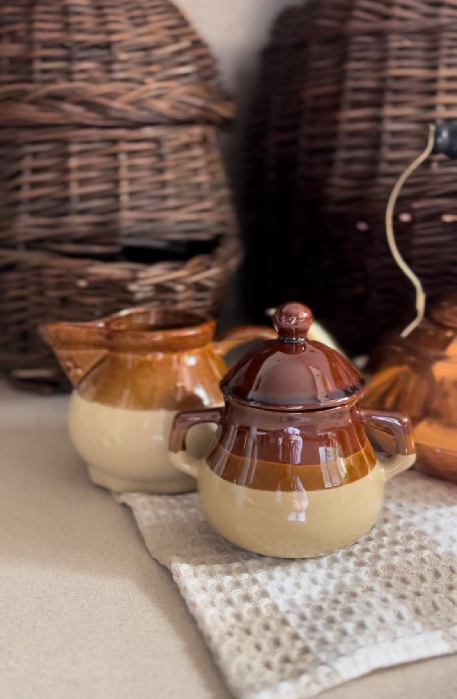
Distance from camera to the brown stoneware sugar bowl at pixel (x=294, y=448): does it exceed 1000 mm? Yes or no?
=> no
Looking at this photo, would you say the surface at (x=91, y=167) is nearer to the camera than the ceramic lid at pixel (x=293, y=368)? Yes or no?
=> no
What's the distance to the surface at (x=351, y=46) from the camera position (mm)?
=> around 704 mm
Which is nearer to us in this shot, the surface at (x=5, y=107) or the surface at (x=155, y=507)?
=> the surface at (x=155, y=507)
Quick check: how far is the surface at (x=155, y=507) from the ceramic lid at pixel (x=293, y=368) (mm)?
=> around 130 mm
